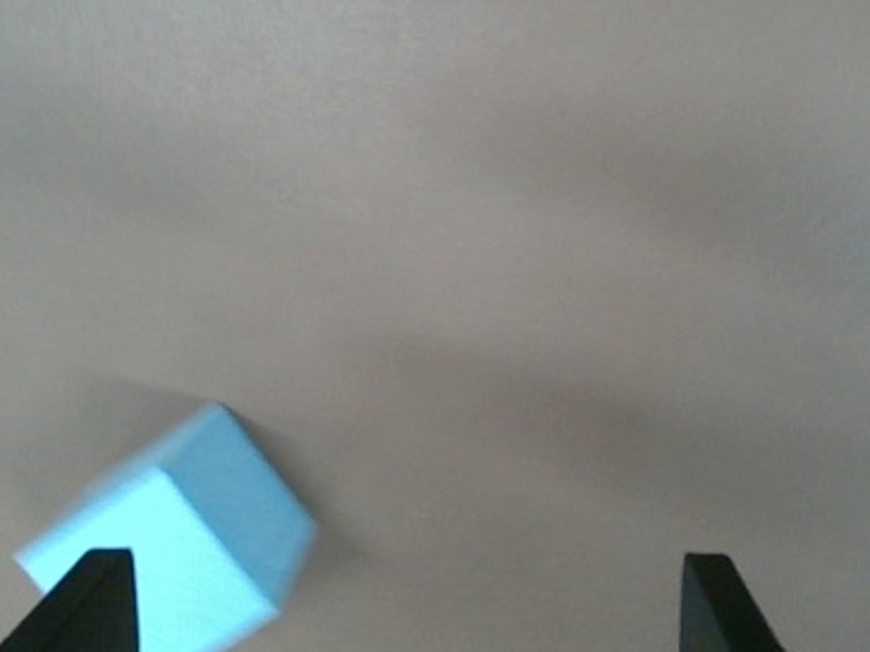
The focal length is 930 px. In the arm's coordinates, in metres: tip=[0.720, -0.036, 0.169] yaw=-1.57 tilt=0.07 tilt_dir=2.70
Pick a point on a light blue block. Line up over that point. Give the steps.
Light blue block: at (216, 531)
Going straight down, the gripper lands at: (453, 354)
Gap right in the picture ≈ -0.073 m
Gap up in the picture ≈ -0.041 m
Picture right, in the arm's axes = (cos(yaw), sin(yaw)) = (cos(-1.57), sin(-1.57)) = (0.001, -1.000)
Picture up, in the arm's axes = (-sin(yaw), cos(yaw)) = (1.000, 0.001)
Move = gap right · picture right + gap up · picture up = -0.073 · (0.001, -1.000) + (-0.041) · (1.000, 0.001) = (-0.041, 0.073) m
Target = tip + move = (0.720, -0.036) + (-0.041, 0.073) = (0.679, 0.037) m
Distance to move = √((-0.041)² + 0.073²) = 0.084 m
Lined up already (within 0.02 m)? 0.084 ≥ 0.02, so no
